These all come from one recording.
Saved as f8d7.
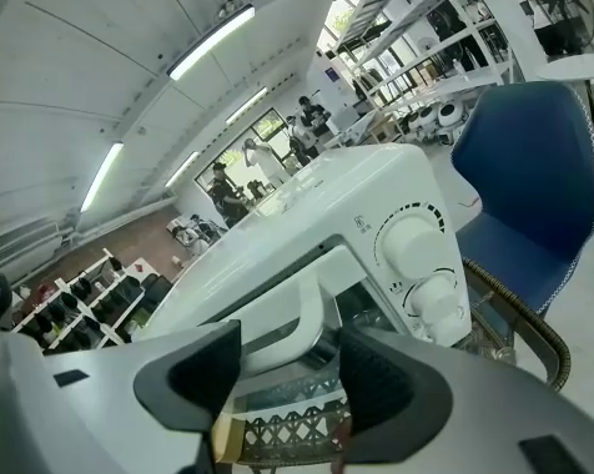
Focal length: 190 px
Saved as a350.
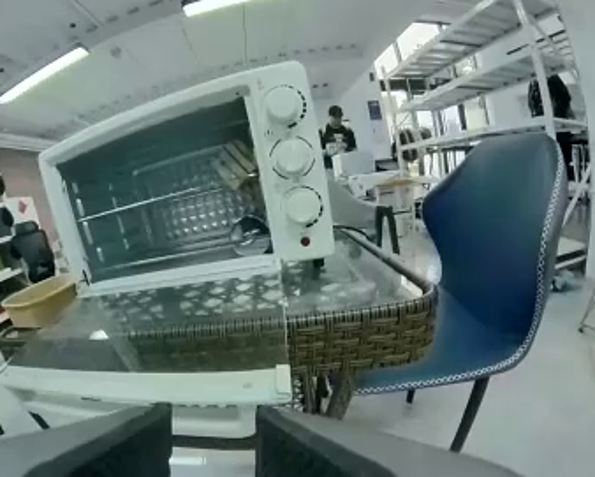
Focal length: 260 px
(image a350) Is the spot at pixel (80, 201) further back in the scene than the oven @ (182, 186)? no
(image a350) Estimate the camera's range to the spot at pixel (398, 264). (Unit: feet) 1.2 feet.
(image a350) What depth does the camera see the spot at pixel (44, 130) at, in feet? 10.3 feet, roughly.
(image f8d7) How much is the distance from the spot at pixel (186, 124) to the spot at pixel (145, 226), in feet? Looks like 8.6 feet.
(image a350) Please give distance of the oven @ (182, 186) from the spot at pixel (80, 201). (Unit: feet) Roughly 0.8 feet.
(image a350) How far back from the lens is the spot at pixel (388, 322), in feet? Roughly 0.8 feet from the viewpoint.
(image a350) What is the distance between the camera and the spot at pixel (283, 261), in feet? It's roughly 1.2 feet from the lens.
